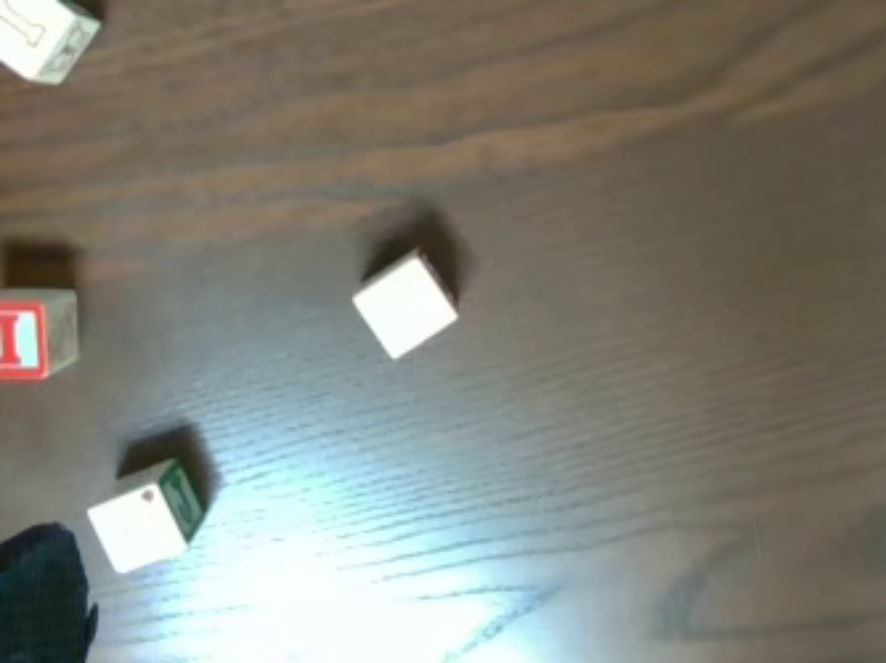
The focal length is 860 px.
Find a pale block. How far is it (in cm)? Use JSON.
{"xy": [401, 301], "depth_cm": 33.3}
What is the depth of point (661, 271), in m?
0.366
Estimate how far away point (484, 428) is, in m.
0.373
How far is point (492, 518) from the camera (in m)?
0.379
